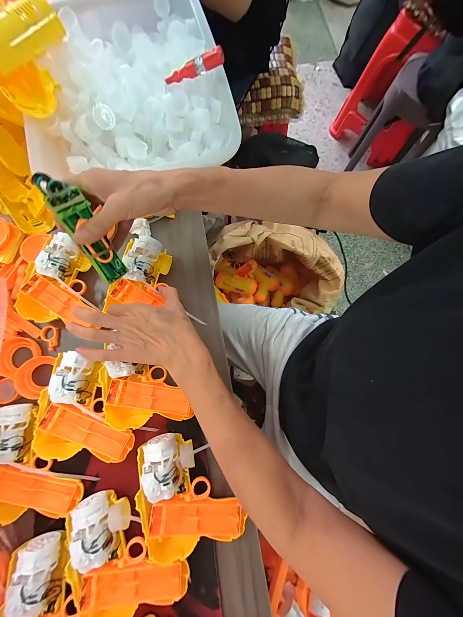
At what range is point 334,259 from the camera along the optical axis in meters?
0.672

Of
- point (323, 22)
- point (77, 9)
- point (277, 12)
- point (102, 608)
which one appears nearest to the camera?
point (102, 608)

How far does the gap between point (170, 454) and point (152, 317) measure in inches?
6.73

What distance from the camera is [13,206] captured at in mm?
377

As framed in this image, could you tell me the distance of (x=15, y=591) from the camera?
25.3 centimetres

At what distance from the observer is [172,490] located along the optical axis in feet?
0.920

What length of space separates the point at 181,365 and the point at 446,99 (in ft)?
3.908

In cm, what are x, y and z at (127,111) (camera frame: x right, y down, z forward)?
(-15.7, -29.8, 34.4)

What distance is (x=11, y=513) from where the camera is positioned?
285mm

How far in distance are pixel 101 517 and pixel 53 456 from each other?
9.6 centimetres

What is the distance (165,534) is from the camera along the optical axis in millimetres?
268

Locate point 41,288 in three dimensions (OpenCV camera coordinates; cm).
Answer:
(-28.2, -3.0, 33.8)

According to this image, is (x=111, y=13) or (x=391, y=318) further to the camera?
(x=111, y=13)

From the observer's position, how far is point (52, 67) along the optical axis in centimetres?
32.9

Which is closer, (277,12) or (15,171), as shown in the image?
(15,171)

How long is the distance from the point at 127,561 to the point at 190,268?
0.384 metres

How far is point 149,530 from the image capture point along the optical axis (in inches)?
10.59

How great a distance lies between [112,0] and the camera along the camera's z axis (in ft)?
1.307

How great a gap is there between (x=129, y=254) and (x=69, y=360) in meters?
0.169

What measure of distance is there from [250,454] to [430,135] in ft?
3.967

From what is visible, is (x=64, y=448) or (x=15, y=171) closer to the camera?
(x=64, y=448)

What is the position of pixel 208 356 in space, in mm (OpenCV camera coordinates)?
(-28, 57, 268)

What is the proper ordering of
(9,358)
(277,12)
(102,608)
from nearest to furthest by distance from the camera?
(102,608) → (9,358) → (277,12)
